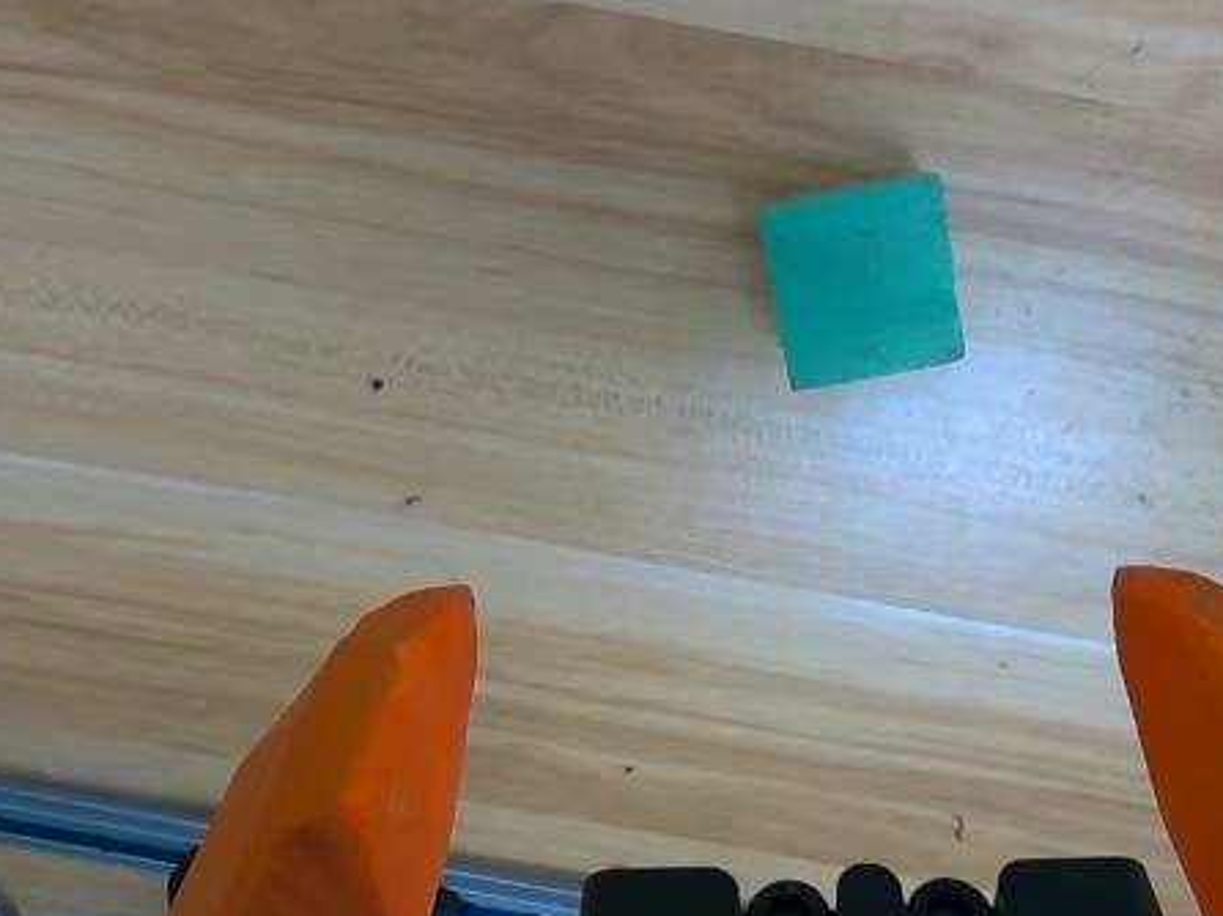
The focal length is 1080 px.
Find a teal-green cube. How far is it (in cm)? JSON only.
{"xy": [862, 272], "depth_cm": 23.8}
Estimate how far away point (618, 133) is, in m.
0.269
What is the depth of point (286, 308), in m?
0.290
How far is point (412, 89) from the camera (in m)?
0.268
